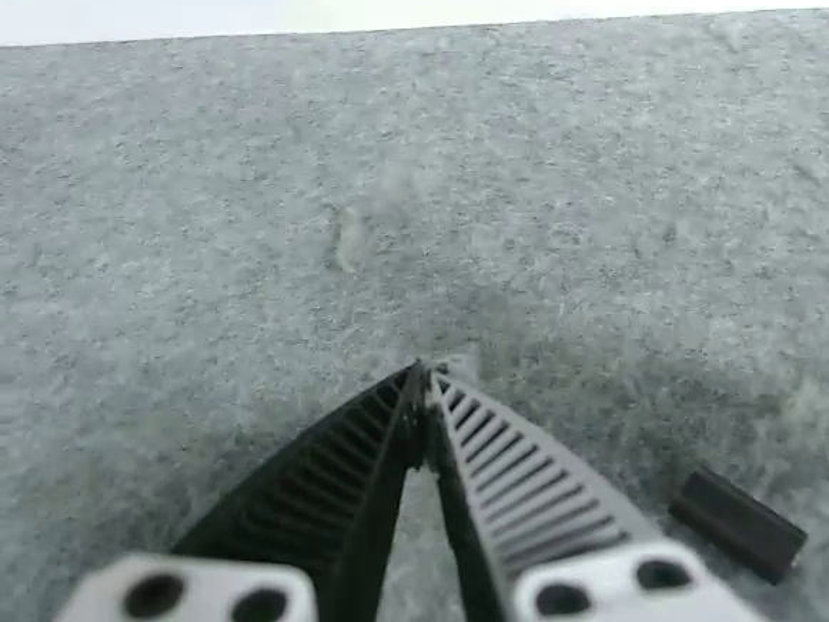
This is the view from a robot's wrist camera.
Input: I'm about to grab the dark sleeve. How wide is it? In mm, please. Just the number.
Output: 17
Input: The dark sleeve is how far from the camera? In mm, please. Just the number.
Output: 180
